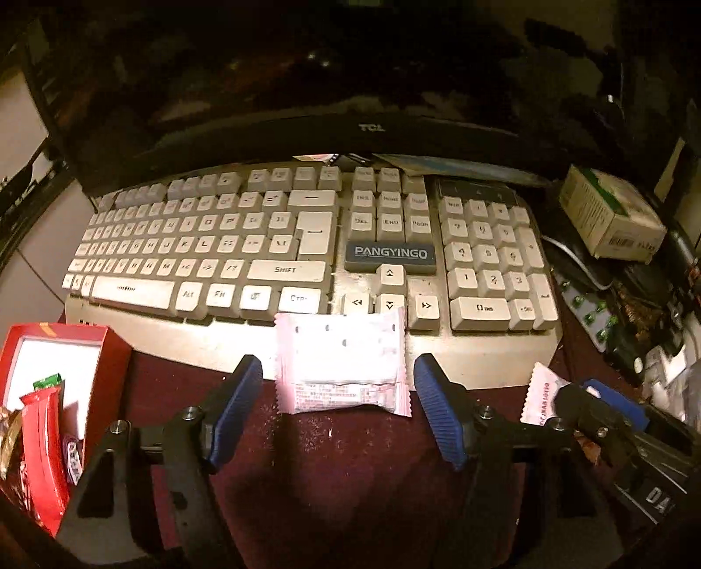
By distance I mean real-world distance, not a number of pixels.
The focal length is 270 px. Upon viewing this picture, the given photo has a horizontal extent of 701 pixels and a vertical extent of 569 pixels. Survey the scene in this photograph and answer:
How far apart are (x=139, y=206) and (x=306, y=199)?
169 mm

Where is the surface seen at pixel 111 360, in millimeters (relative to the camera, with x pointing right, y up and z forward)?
(-150, -49, 127)

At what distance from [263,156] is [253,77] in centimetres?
7.1

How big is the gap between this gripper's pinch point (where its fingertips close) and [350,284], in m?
0.05

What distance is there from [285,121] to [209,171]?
0.09m

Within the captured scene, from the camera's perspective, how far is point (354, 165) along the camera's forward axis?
7.79 inches

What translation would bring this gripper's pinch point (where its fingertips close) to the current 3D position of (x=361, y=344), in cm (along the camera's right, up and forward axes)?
(1.1, 0.7, -0.4)

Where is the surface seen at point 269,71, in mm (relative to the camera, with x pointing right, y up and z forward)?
(-46, 146, 136)

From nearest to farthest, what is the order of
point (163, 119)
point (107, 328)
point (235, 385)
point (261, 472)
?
point (235, 385), point (261, 472), point (107, 328), point (163, 119)

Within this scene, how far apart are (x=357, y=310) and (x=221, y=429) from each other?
0.289ft

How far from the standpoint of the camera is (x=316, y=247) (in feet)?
0.52

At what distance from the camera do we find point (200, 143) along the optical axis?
0.18m

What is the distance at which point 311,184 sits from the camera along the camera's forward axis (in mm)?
184

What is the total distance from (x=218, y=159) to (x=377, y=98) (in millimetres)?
140

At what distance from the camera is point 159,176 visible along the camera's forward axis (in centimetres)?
20.9

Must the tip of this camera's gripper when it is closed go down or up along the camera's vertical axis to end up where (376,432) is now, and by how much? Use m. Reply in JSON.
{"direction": "down", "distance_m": 0.038}

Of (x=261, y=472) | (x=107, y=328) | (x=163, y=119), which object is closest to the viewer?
(x=261, y=472)

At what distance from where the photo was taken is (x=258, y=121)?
17.1 centimetres

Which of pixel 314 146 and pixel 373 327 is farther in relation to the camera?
pixel 314 146

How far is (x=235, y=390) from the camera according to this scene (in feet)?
0.28

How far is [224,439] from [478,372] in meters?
0.13

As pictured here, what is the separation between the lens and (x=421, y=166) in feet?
0.60

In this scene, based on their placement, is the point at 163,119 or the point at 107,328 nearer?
the point at 107,328

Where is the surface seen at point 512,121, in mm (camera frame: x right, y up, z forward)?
(132, 125, 144)

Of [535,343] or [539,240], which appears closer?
[535,343]

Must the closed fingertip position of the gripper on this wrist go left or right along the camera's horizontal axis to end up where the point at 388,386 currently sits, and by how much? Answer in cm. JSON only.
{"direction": "right", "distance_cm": 2.4}

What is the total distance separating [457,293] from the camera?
14.0 cm
